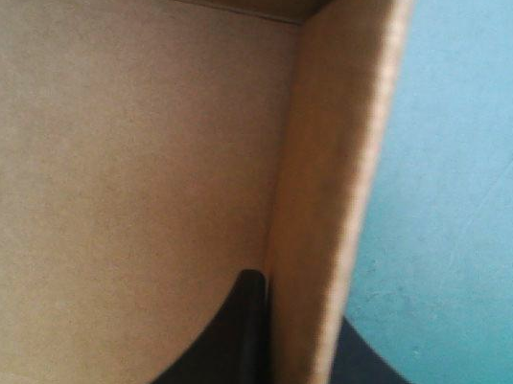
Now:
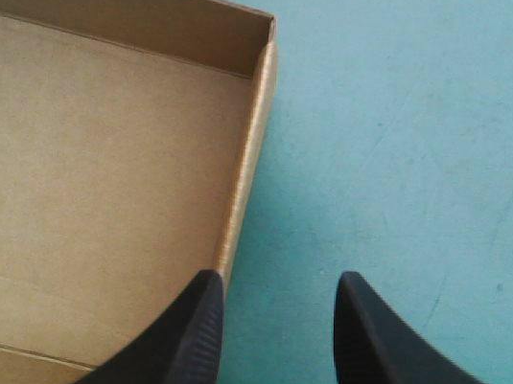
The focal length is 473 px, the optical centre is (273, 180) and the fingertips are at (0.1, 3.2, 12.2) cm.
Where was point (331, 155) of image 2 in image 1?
[438, 178]
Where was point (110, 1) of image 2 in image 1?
out of view
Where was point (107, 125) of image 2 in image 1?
[58, 119]
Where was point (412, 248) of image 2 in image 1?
out of view
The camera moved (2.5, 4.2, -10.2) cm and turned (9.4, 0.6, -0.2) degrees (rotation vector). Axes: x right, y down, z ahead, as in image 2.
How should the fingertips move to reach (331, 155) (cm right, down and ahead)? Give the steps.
In image 1: (438, 178)
Lens distortion: small
With the camera's turn undone = (438, 178) rotated by (-9.4, -0.6, 0.2) degrees = (434, 257)
Disparity in x = 434 - 331 = 103 px
Pixels from centre = 434 - 273 = 161 px
Depth = (focal length * move right - pixels from centre * move ahead) / disparity = (473 * 2.5 - 161 * (-10.2)) / 103 = (1182.5 - (-1642.2)) / 103 = 2824.7 / 103 = 27.4 cm
Right of the camera = (x - centre x) * depth / focal length = (331 - 273) * 27.4 / 473 = 3.4 cm
Down from the camera = (y - centre y) * depth / focal length = (155 - 180) * 27.4 / 473 = -1.4 cm
From the fingertips = (right, down, depth) - fingertips = (3.4, -1.4, 27.4) - (0.1, 3.2, 12.2) = (3.3, -4.6, 15.2) cm
If I closed now, would that point be between the fingertips? no
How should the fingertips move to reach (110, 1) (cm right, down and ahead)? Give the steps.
In image 1: out of view, so can't triangulate
Depth by eye: about 21.2 cm
Right of the camera = (x - centre x) * depth / focal length = (110 - 273) * 21.2 / 473 = -7.3 cm
Down from the camera = (y - centre y) * depth / focal length = (1 - 180) * 21.2 / 473 = -8.0 cm
From the fingertips = (right, down, depth) - fingertips = (-7.3, -8.0, 21.2) - (0.1, 3.2, 12.2) = (-7.4, -11.2, 9.0) cm
If I closed now, would that point be between the fingertips? no
